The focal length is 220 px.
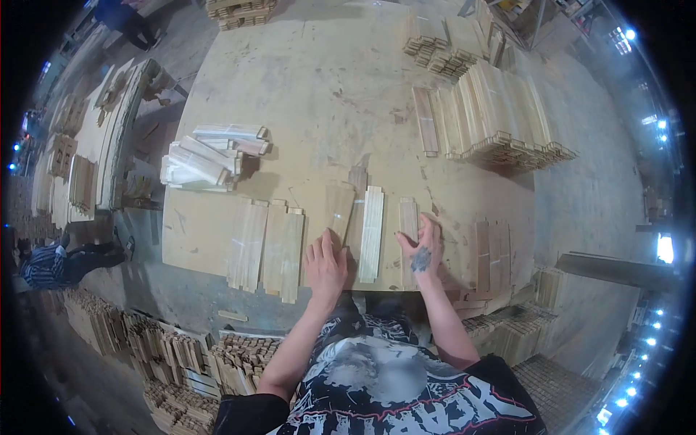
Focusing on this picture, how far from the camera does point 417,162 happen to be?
0.569 meters

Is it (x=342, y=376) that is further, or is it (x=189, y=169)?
(x=189, y=169)

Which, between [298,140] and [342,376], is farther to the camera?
[298,140]

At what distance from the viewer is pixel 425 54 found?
1.723ft

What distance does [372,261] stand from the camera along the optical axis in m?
0.552

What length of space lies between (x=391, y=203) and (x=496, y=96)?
403 mm

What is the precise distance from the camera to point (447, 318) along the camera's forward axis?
1.306 feet

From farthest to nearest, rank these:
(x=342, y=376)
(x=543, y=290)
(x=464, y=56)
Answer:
1. (x=543, y=290)
2. (x=464, y=56)
3. (x=342, y=376)

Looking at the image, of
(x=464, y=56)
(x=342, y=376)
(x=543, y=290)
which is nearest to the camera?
(x=342, y=376)

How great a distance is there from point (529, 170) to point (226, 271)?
1.036 metres

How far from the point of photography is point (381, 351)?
0.350m

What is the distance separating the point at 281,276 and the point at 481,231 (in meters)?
0.574

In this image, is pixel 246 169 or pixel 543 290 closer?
pixel 246 169

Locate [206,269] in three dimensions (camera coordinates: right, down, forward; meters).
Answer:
(-0.393, 0.132, 0.526)

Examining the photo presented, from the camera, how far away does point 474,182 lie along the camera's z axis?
576 millimetres

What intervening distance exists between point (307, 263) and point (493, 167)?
24.13 inches

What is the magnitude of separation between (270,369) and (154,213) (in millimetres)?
1642

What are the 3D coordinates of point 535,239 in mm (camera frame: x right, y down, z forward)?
(1645, 154, 1423)

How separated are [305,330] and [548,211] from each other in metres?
2.359

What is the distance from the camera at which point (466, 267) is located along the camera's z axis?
57.2cm

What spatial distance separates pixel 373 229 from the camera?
55.2cm

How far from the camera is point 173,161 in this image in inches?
18.32

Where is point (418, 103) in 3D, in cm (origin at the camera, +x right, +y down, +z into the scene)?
(21.3, -35.3, 57.0)
